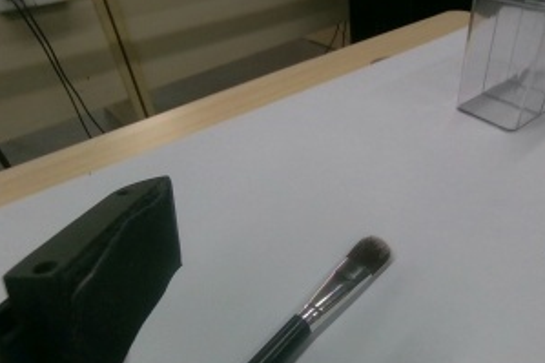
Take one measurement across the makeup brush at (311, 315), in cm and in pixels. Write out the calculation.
Real size ≈ 1.5 cm
Edge pixels: (302, 307), (325, 329)
Size in pixels = √((325 - 302)² + (329 - 307)²) = 32 px
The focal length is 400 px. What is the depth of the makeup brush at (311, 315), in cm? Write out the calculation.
Depth = focal length · real size / size in pixels = 400 · 1.5 / 32 = 18.8 cm
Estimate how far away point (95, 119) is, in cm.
137.4
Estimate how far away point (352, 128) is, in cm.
33.5
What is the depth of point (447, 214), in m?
0.25
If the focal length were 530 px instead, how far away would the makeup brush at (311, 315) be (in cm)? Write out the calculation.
Depth = focal length · real size / size in pixels = 530 · 1.5 / 32 = 24.8 cm
